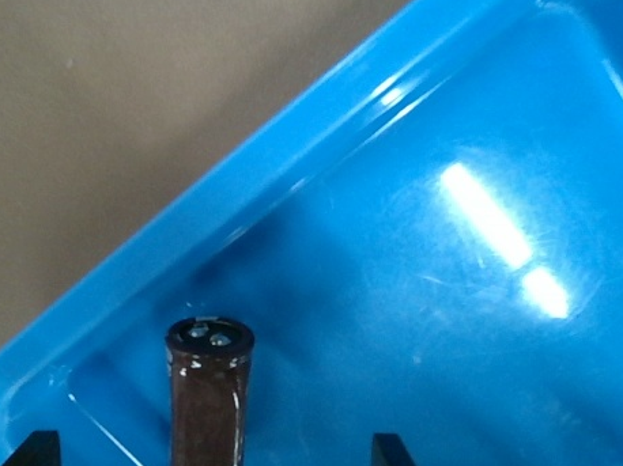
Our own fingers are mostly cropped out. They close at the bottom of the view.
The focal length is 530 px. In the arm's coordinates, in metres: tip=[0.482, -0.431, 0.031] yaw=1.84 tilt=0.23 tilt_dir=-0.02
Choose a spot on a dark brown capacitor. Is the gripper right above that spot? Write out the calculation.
Dark brown capacitor: pixel (208, 415)
Where the gripper would land: (219, 442)
Gap right in the picture ~ -0.003 m
Gap up in the picture ~ 0.011 m
Picture right, in the arm's axes = (cos(yaw), sin(yaw)) = (cos(1.84), sin(1.84)) = (-0.266, 0.964)
Picture up, in the arm's axes = (-sin(yaw), cos(yaw)) = (-0.964, -0.266)
Move = gap right * picture right + gap up * picture up = -0.003 * (-0.266, 0.964) + 0.011 * (-0.964, -0.266) = (-0.010, -0.006) m
New position = tip + move = (0.482, -0.431) + (-0.010, -0.006) = (0.472, -0.437) m
Length of the move = sqrt((-0.010)**2 + (-0.006)**2) = 0.012 m
Lined up (within 0.02 m)? 0.012 < 0.02, so yes
